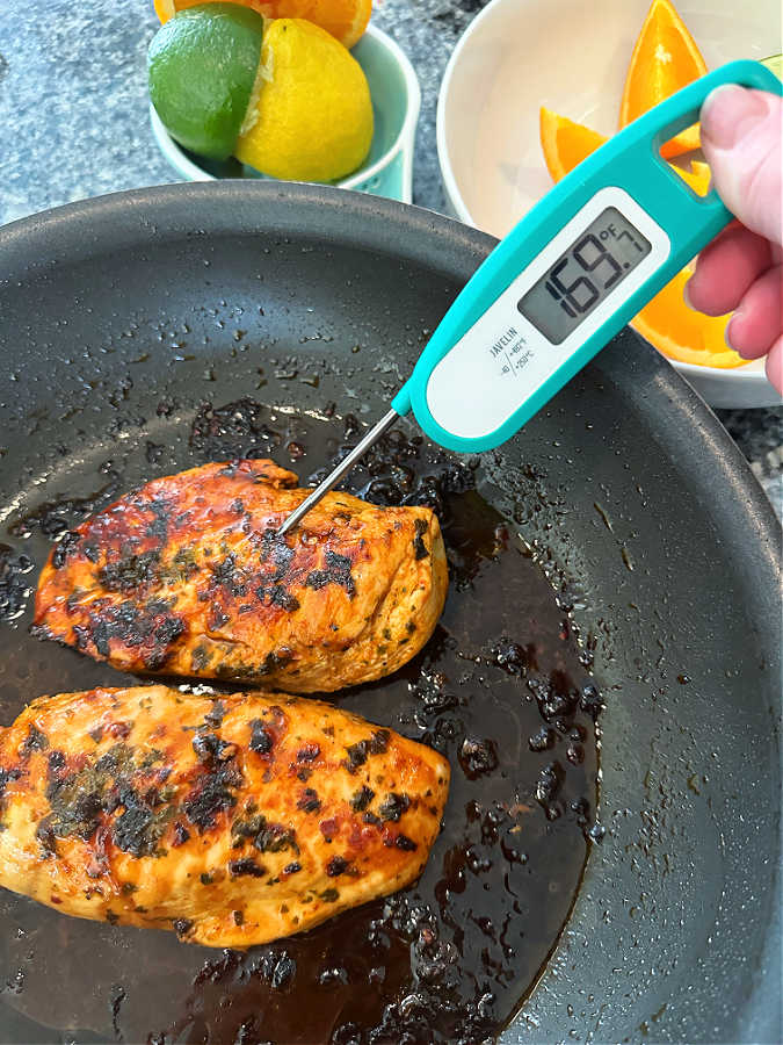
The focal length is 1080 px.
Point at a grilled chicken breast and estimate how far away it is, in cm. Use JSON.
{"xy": [247, 583], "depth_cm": 37.4}
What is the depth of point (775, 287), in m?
0.36
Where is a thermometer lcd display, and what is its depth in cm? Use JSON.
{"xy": [584, 275], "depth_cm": 33.6}
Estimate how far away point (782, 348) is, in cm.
36.0
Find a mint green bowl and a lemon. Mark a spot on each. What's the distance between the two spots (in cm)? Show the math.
Mint green bowl: pixel (384, 139), depth: about 48.2 cm
Lemon: pixel (306, 107), depth: about 42.8 cm
Gap across the image: about 3.1 cm
Depth gap = 48.2 - 42.8 = 5.4 cm
Straight-line distance = sqrt(gap across the image^2 + depth gap^2) = sqrt(3.1^2 + 5.4^2) = 6.2 cm
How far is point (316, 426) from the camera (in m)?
0.44
